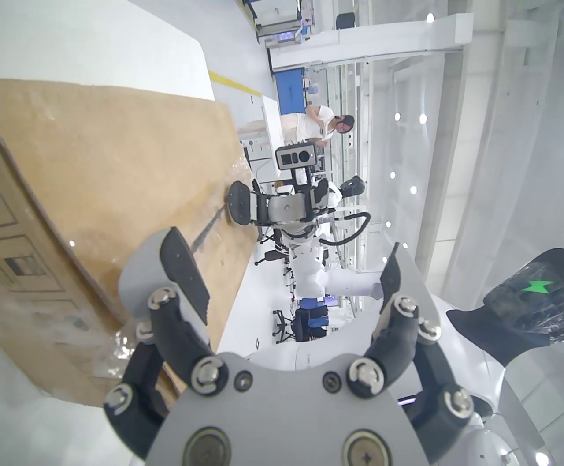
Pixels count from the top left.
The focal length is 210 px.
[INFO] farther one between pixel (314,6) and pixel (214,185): Pixel (314,6).
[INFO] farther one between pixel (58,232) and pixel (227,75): Pixel (227,75).
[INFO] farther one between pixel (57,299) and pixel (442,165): Pixel (442,165).
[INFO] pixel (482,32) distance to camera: 3.11 m.
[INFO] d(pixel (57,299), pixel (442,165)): 6.23 m.
